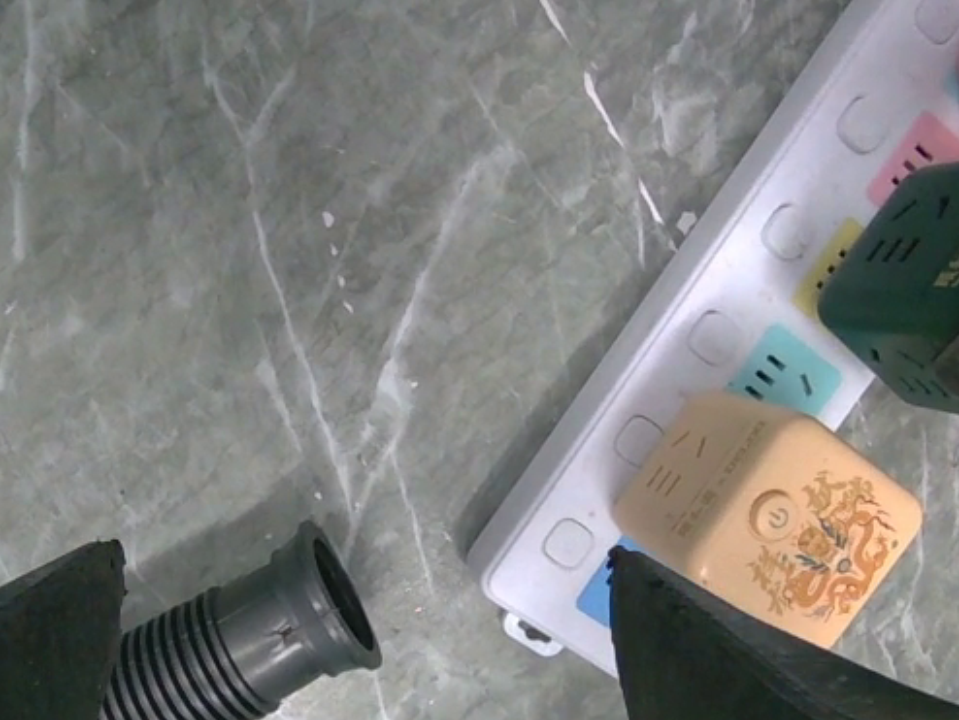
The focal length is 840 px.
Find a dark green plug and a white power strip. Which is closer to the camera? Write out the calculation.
Dark green plug: pixel (934, 255), depth ≈ 22.0 cm
White power strip: pixel (870, 98), depth ≈ 27.0 cm
Comparison: 22.0 < 27.0
Closer to the camera: dark green plug
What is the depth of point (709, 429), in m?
0.26
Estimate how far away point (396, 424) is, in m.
0.30
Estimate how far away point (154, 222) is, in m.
0.28
